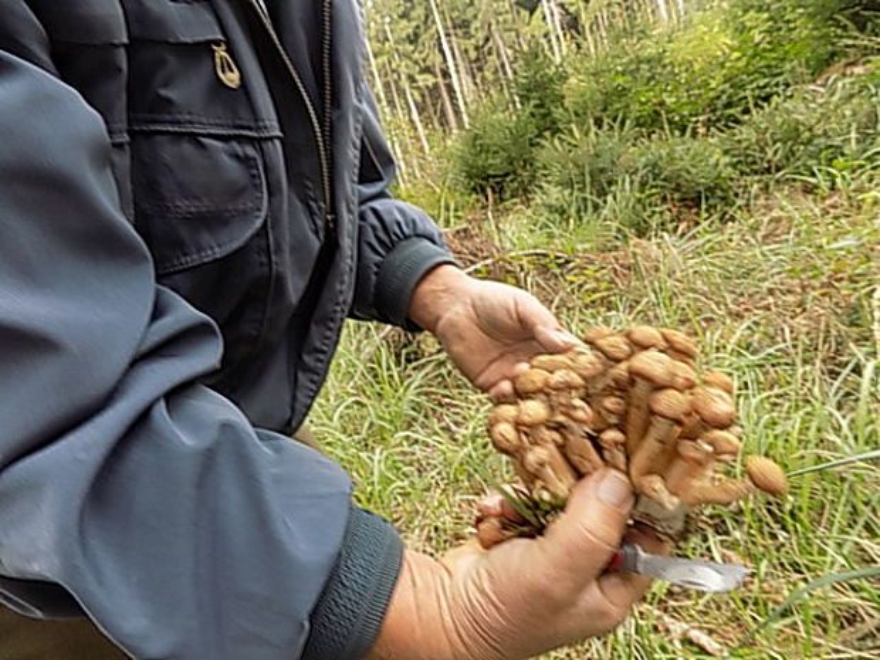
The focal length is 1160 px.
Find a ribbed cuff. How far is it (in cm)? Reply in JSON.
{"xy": [405, 277], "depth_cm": 90.3}
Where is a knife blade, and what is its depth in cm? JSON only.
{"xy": [680, 569], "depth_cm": 64.2}
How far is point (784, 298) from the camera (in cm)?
133.2
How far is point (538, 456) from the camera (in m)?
0.66
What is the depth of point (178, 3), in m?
0.67
